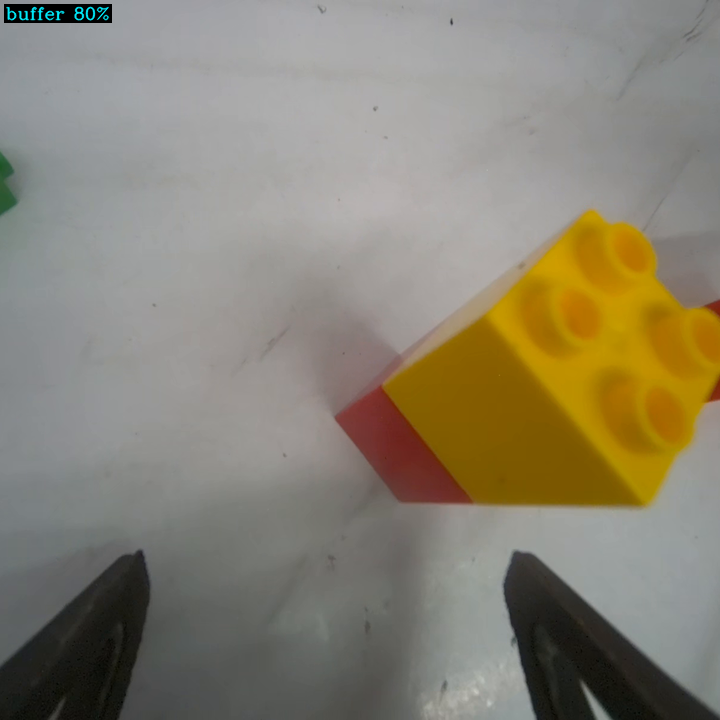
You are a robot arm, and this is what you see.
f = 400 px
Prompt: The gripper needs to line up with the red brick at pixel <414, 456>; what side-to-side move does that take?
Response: Roughly 1.9 centimetres right for the red brick at pixel <414, 456>.

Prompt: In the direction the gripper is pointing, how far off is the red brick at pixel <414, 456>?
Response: The red brick at pixel <414, 456>: 1.0 centimetres.

